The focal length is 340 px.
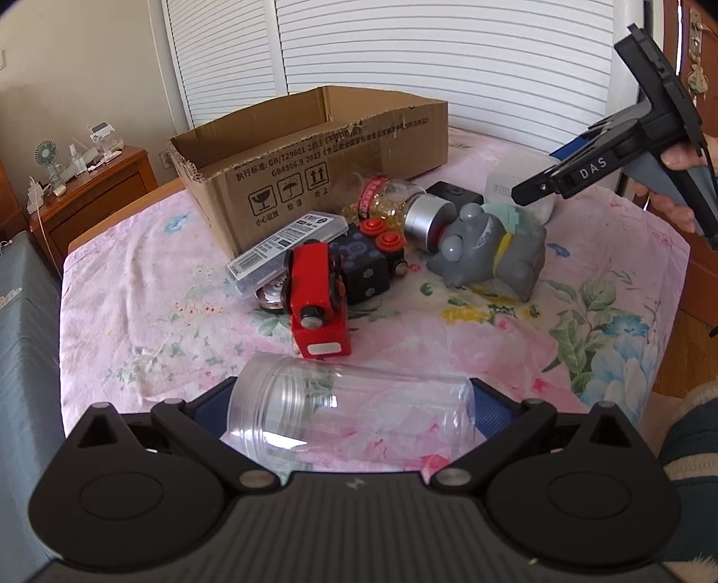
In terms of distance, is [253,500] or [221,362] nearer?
[253,500]

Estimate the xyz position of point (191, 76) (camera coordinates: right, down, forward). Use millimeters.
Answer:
(-657, -906, 1004)

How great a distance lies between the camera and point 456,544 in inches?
1.63

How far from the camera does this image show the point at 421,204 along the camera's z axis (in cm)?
21.6

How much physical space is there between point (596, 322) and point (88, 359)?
36.6 cm

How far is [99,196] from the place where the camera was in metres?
0.796

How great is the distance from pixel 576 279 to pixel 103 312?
382mm

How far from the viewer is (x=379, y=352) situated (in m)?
0.184

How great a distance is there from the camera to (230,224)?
0.227 metres

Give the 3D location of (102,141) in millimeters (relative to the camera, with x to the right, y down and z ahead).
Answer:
(-918, -581, 850)

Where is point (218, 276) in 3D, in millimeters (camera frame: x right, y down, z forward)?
(-107, -20, 246)

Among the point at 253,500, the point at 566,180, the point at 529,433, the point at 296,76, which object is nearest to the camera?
the point at 253,500

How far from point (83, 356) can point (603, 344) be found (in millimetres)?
372

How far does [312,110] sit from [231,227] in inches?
12.71

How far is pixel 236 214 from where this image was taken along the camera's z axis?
0.225m

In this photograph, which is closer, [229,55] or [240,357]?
[240,357]

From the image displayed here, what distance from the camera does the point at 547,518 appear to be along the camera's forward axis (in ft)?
0.139

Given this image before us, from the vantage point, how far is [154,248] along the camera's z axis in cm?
28.9

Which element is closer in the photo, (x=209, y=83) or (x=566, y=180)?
(x=566, y=180)

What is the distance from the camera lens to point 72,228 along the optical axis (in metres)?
0.755

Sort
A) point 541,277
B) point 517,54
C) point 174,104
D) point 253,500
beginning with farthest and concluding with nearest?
point 174,104 > point 517,54 > point 541,277 > point 253,500

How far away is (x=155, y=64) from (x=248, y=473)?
1.631 meters

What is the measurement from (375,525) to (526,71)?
60.8 cm
